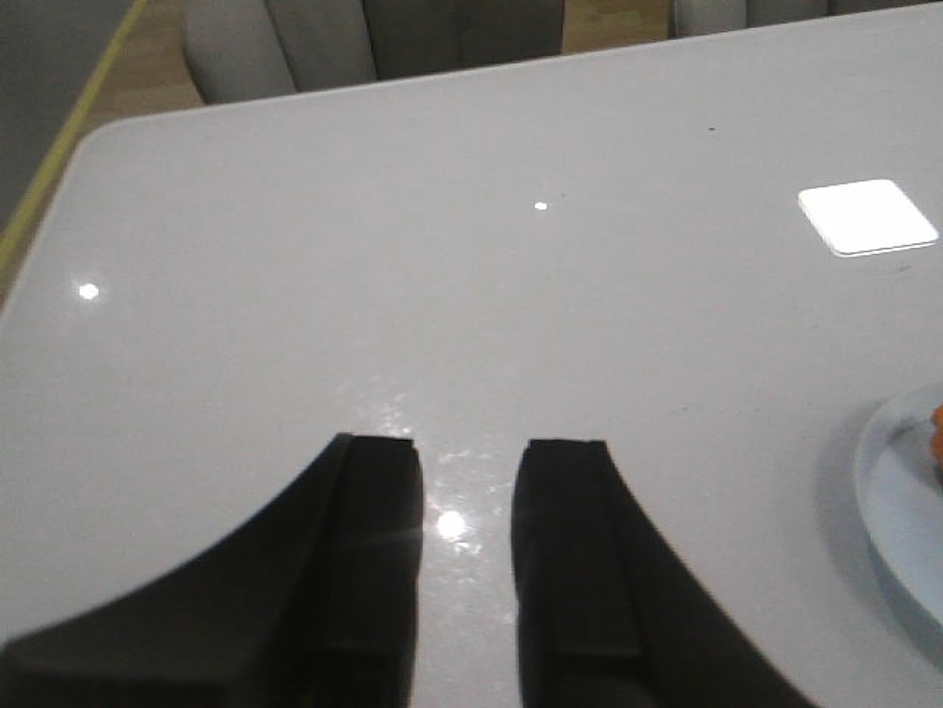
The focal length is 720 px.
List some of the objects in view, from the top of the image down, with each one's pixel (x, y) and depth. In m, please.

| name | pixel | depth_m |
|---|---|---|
| gray chair | [235, 50] | 0.941 |
| white square coaster | [868, 217] | 0.567 |
| white plate | [899, 490] | 0.401 |

